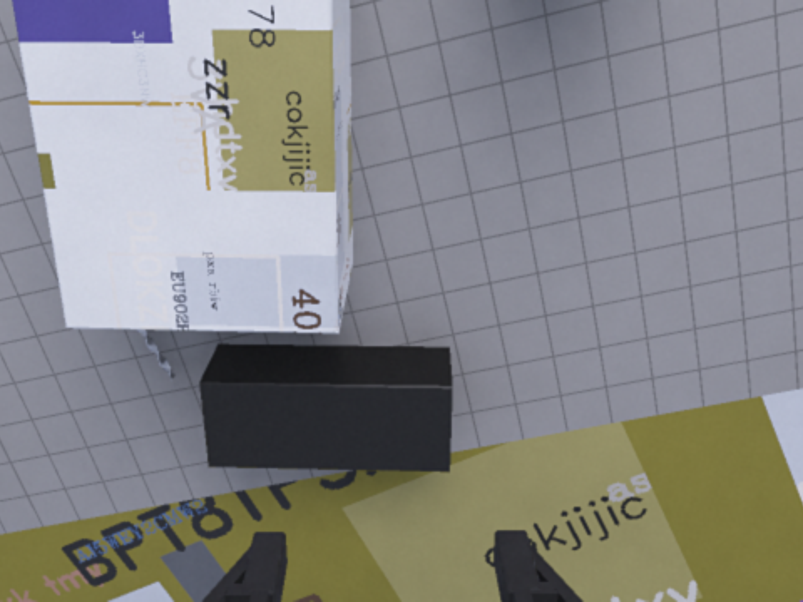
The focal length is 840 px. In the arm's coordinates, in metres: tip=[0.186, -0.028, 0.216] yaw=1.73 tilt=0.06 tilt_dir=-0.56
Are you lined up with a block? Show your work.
Block: at (328, 407)
Spot straight below the gripper: (403, 251)
Error right in the picture ≈ -0.027 m
Error up in the picture ≈ -0.048 m
Picture right, in the arm's axes = (cos(yaw), sin(yaw)) = (cos(1.73), sin(1.73)) = (-0.159, 0.987)
Picture up, in the arm's axes = (-sin(yaw), cos(yaw)) = (-0.987, -0.159)
Move = error right · picture right + error up · picture up = -0.027 · (-0.159, 0.987) + (-0.048) · (-0.987, -0.159) = (0.052, -0.019) m
Target = tip + move = (0.186, -0.028) + (0.052, -0.019) = (0.238, -0.047) m
Distance to move = √(0.052² + (-0.019)²) = 0.055 m
Lined up (within 0.02 m)? 0.055 ≥ 0.02, so no
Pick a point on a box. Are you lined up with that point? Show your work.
Box: at (194, 159)
Spot straight below the gripper: (403, 251)
Error right in the picture ≈ -0.058 m
Error up in the picture ≈ 0.052 m
Picture right, in the arm's axes = (cos(yaw), sin(yaw)) = (cos(1.73), sin(1.73)) = (-0.159, 0.987)
Picture up, in the arm's axes = (-sin(yaw), cos(yaw)) = (-0.987, -0.159)
Move = error right · picture right + error up · picture up = -0.058 · (-0.159, 0.987) + 0.052 · (-0.987, -0.159) = (-0.042, -0.066) m
Target = tip + move = (0.186, -0.028) + (-0.042, -0.066) = (0.144, -0.094) m
Distance to move = √((-0.042)² + (-0.066)²) = 0.078 m
Lined up (within 0.02 m)? 0.078 ≥ 0.02, so no
